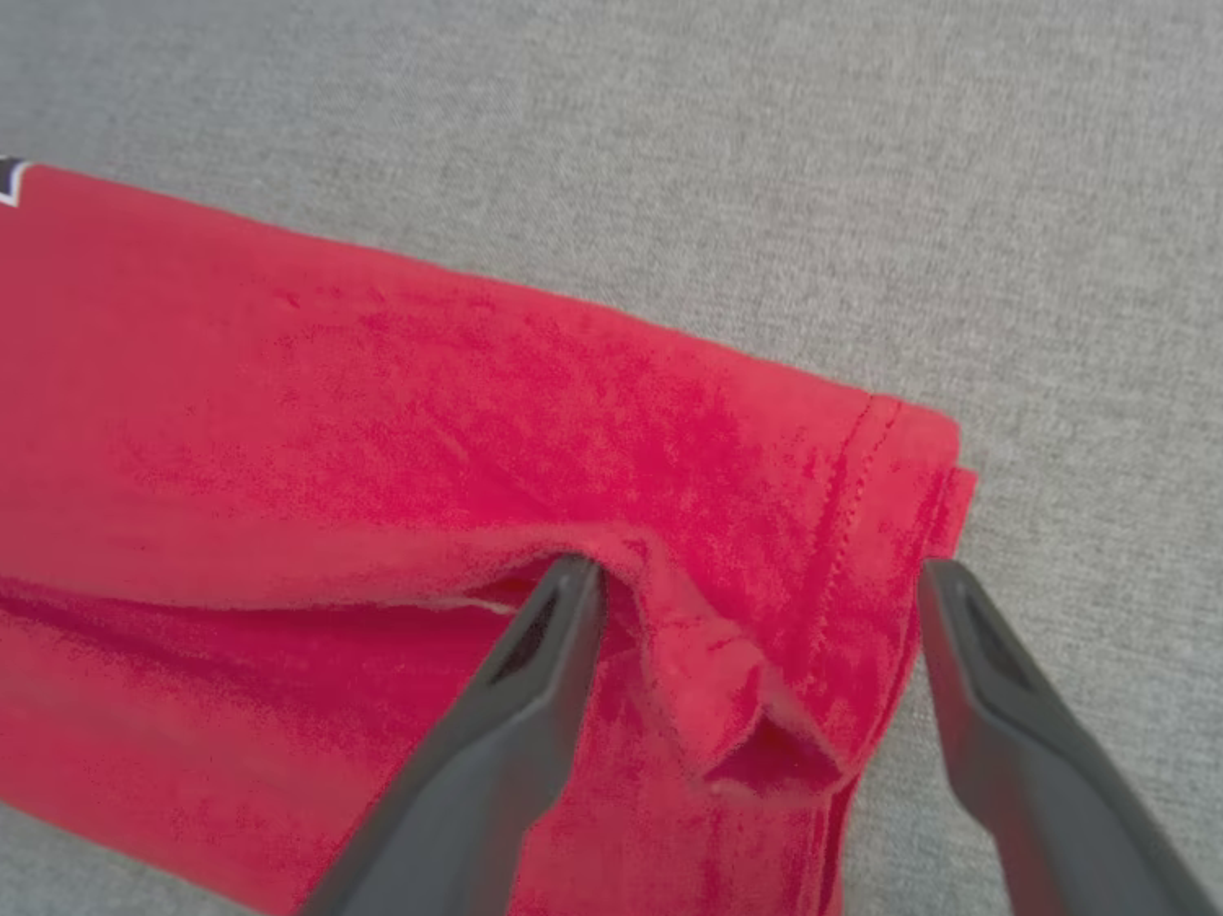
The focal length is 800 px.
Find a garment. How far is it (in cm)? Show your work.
Position in the image: (154, 463)
Edges: (150, 861), (337, 245)
Apparent span = √((337 - 150)² + (861 - 245)²) = 644 px
Actual span ≈ 13.3 cm
Depth = focal length × actual span / apparent span = 800 × 13.3 / 644 = 16.5 cm
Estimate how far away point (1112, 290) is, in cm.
16.5
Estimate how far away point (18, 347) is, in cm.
18.1
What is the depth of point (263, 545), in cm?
16.1
